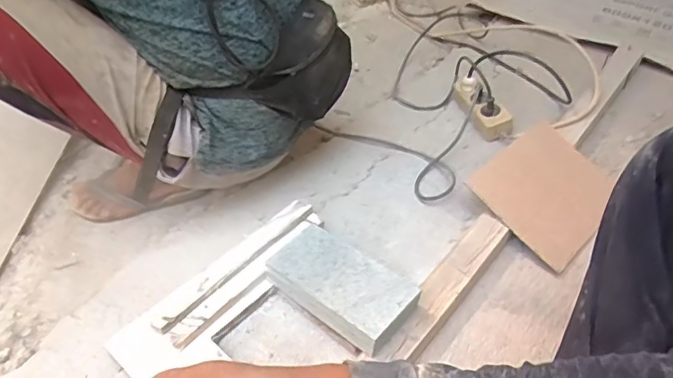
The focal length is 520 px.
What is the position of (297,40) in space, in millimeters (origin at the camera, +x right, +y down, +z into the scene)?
(-58, -219, 762)

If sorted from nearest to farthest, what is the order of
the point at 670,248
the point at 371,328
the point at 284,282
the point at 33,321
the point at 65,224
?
the point at 670,248
the point at 371,328
the point at 284,282
the point at 33,321
the point at 65,224

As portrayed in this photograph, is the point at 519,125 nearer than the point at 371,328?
No

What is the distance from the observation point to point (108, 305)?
78.5cm

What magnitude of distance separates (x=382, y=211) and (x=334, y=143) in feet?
0.638

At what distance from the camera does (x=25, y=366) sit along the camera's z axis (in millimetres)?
702

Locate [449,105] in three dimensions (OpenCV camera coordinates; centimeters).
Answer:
(24.2, -17.9, 110.2)

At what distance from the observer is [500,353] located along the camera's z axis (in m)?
0.728

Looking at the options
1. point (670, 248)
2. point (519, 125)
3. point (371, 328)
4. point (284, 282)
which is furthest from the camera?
point (519, 125)

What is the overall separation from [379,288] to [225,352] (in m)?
0.224

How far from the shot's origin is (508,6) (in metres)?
1.361

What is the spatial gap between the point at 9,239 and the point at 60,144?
0.237m

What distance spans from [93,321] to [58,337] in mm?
53

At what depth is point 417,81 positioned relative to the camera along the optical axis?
1227mm

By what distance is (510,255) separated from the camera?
0.823 m

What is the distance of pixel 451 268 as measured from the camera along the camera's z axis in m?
0.758

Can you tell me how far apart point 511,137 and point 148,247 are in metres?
0.707

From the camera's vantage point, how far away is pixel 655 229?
1.142 ft

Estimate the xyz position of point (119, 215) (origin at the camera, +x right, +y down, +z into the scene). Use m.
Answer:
(-0.396, 0.048, 0.943)

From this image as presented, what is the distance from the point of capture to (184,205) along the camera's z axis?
94.6 centimetres

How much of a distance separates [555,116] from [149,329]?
92.2 centimetres

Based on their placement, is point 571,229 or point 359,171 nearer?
point 571,229

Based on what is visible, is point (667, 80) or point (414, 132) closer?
point (414, 132)
